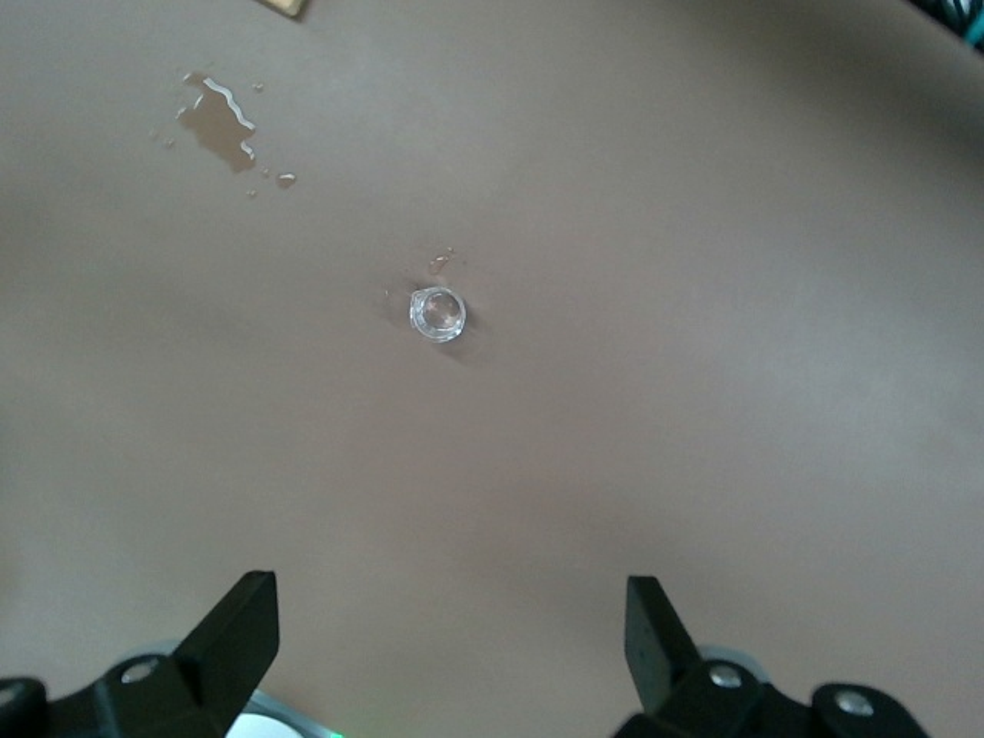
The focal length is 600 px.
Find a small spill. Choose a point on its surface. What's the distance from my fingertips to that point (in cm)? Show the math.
Where the fingertips would meet: pixel (457, 588), depth ≈ 16.4 cm
Small spill: pixel (217, 122), depth ≈ 55.5 cm
Forward = object depth - fingertip depth = 55.5 - 16.4 = 39.1 cm
Right of the fingertips ≈ -25.1 cm
Down from the fingertips ≈ -29.5 cm
Straight-line distance = sqrt(forward^2 + right^2 + down^2) = sqrt(39.1^2 + (-25.1)^2 + (-29.5)^2) = 55.0 cm
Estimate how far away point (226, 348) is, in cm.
59.2
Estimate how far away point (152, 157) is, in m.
0.562
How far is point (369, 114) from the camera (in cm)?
55.1
